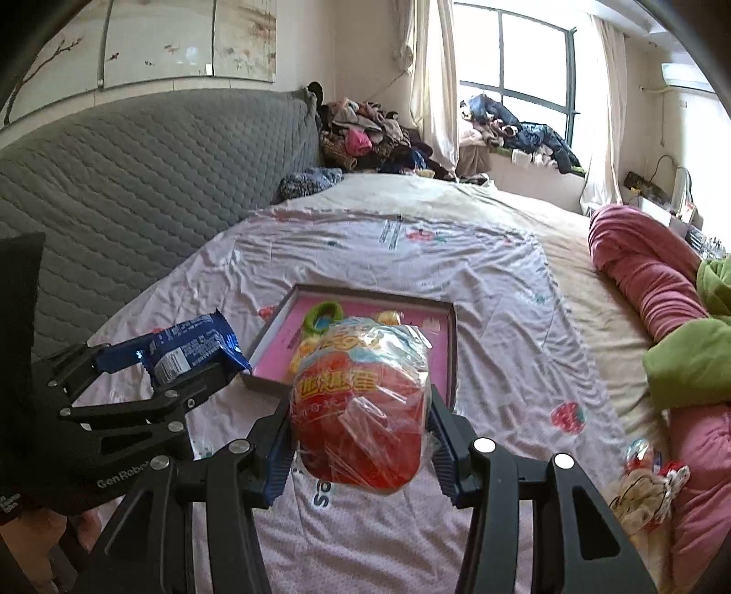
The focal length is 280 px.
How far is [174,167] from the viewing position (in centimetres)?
64.0

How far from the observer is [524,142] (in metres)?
1.965

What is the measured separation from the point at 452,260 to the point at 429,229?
21.0cm

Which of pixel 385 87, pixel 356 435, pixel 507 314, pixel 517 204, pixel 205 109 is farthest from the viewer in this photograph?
pixel 385 87

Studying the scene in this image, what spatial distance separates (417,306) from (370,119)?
1833mm

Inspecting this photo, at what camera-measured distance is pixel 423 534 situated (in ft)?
0.727

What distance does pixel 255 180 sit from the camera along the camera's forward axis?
1.036 metres

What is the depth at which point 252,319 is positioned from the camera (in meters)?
0.507

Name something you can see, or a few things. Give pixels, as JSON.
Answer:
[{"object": "rolled pink blanket", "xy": [649, 274]}]

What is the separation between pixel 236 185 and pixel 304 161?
589mm

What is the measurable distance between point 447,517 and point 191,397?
0.271 metres

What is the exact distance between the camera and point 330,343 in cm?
9.4

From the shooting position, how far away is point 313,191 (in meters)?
1.207

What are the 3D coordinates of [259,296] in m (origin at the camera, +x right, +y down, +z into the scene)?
(-0.217, -0.048, 0.558)

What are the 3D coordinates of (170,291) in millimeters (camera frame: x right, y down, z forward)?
(-469, -69, 563)

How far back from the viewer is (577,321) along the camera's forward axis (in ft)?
1.593

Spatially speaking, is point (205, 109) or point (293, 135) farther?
point (293, 135)
